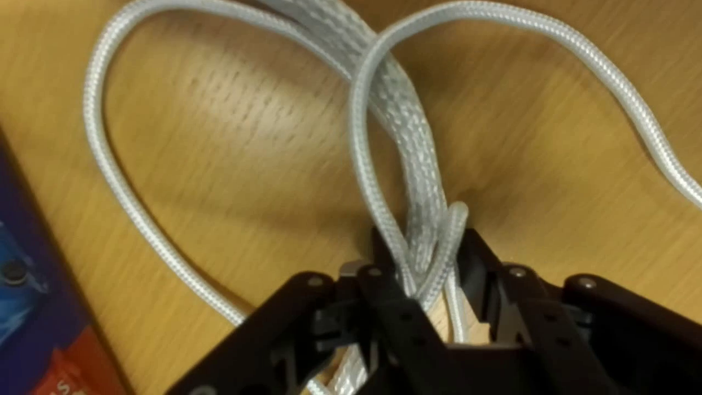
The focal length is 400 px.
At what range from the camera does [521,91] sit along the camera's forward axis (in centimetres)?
15.0

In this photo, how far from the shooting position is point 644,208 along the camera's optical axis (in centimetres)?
16.4

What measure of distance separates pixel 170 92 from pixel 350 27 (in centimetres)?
7.2

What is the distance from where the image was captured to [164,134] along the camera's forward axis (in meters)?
0.156

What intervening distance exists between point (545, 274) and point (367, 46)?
0.121 metres

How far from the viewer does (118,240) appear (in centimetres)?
16.9

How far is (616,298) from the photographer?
11.2cm

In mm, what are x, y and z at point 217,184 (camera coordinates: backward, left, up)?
(-162, 54, 6)

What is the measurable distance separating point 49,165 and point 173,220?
2.02 inches

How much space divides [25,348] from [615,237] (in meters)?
0.232

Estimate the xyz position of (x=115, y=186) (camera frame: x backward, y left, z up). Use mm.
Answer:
(-158, 93, 5)

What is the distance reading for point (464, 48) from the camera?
14.5cm

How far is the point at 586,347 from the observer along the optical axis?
8.7 cm

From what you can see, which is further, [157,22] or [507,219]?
[507,219]

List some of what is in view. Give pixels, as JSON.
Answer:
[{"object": "thick braided rope", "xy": [406, 117]}]

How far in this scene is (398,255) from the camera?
152 millimetres

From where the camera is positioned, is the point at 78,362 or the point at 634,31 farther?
the point at 78,362
